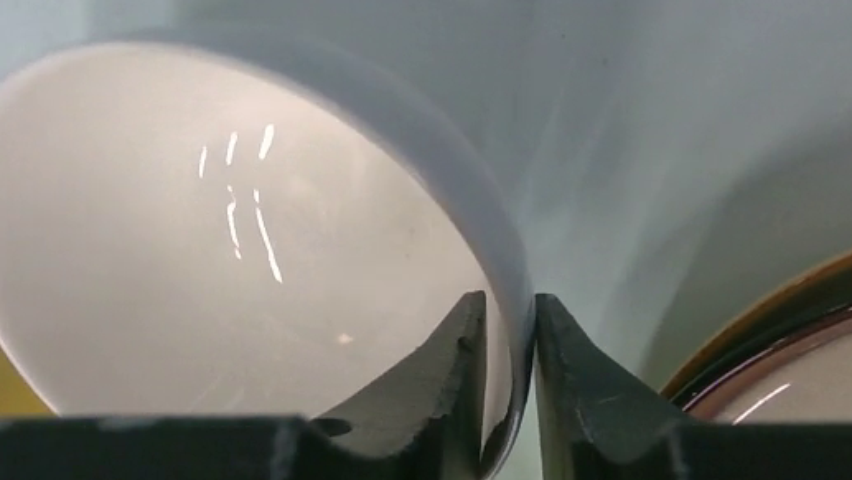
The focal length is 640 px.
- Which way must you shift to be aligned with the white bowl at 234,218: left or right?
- left
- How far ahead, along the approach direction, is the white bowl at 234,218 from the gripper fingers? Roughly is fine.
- 24 mm
